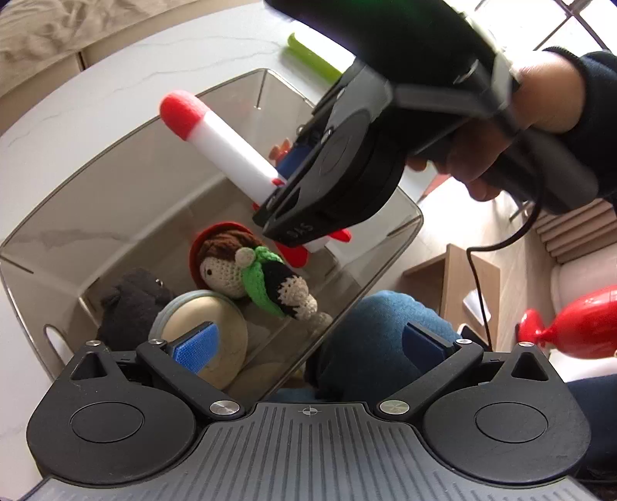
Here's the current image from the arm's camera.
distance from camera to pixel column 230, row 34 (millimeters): 439
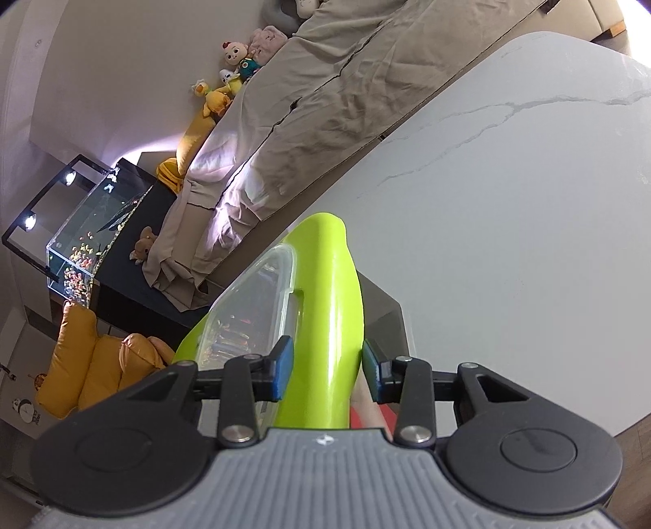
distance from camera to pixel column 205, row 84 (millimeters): 1468
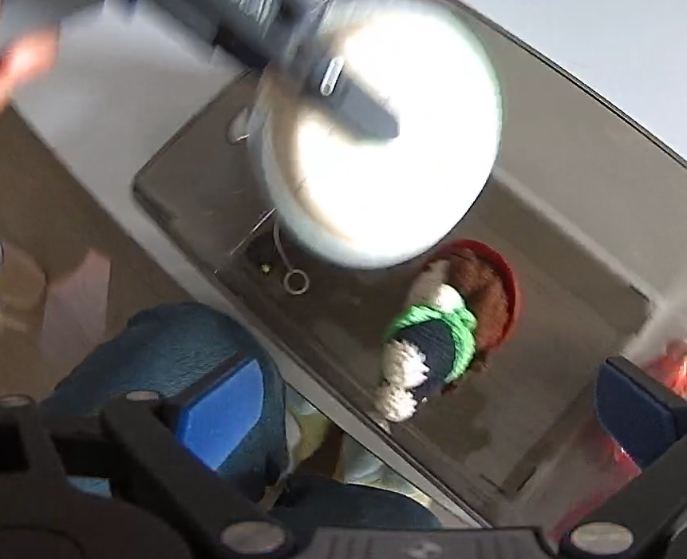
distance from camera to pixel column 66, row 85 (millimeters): 481
